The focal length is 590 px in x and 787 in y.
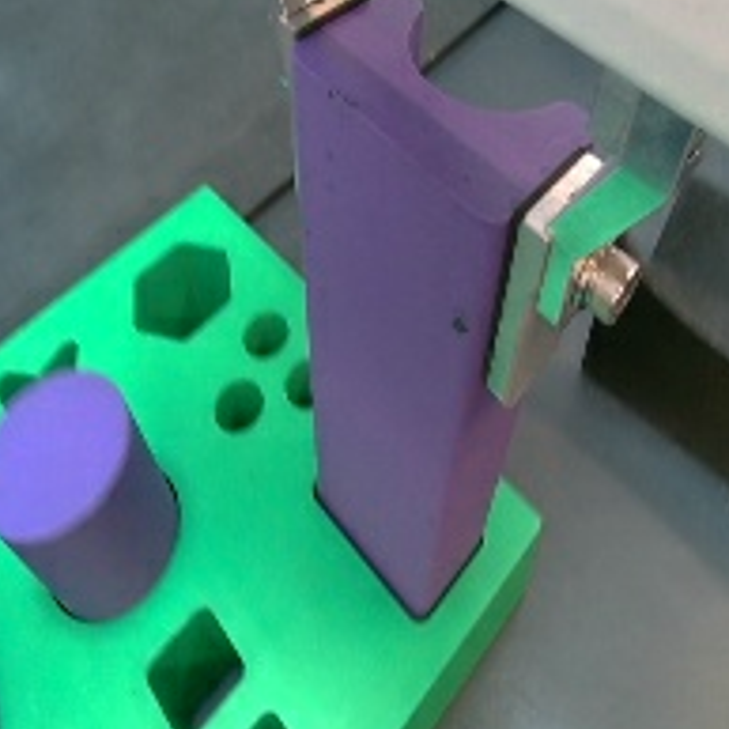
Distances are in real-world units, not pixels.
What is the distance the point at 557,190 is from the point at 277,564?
0.504 ft

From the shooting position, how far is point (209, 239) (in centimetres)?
31.2

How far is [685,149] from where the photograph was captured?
9.0 centimetres

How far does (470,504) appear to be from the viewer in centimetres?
18.2

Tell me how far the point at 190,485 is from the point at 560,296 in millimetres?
177

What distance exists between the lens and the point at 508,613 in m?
0.25

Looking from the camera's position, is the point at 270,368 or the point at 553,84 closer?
the point at 270,368

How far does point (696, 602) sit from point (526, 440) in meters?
0.09

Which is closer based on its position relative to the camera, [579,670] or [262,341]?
[579,670]

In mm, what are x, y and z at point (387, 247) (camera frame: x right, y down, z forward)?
(5, -20, 134)

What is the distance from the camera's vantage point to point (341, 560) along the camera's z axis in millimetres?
220

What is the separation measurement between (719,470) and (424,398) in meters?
0.20

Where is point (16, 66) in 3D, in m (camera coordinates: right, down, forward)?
(-0.189, -0.122, 0.326)

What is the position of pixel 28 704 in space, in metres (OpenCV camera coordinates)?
(-0.117, 0.088, 0.204)

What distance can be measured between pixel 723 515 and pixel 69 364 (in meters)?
0.32

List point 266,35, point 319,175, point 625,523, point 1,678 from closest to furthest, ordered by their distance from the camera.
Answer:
1. point 319,175
2. point 1,678
3. point 625,523
4. point 266,35

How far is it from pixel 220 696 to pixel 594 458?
19.2 centimetres

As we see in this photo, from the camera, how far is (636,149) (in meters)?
0.10

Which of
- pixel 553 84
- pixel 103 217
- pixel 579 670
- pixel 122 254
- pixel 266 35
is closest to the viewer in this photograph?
pixel 579 670

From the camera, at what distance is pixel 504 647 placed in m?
0.25

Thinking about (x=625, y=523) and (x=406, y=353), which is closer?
(x=406, y=353)

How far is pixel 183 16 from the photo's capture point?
0.37 m

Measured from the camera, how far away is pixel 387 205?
0.13m
